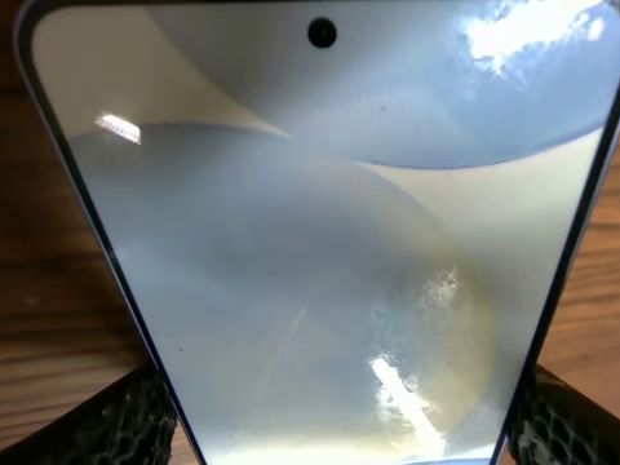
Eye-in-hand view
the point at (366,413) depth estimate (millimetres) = 91
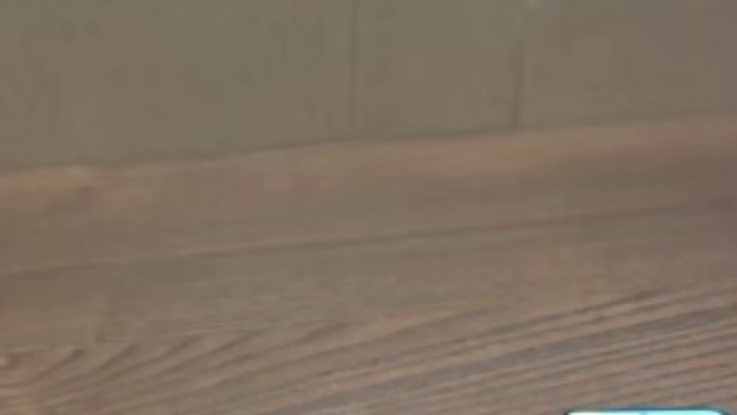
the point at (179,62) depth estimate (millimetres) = 575
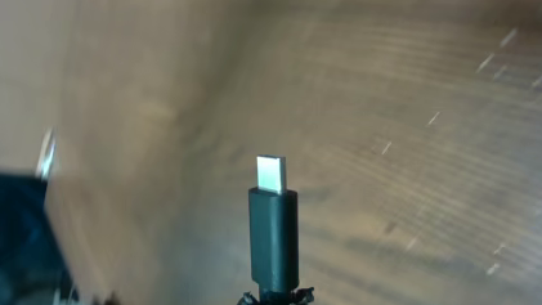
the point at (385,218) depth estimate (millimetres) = 174
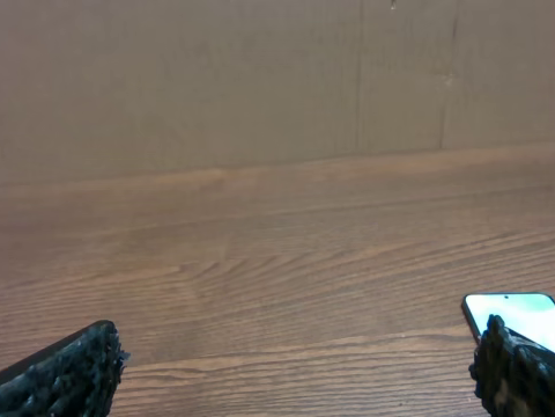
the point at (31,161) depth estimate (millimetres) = 609
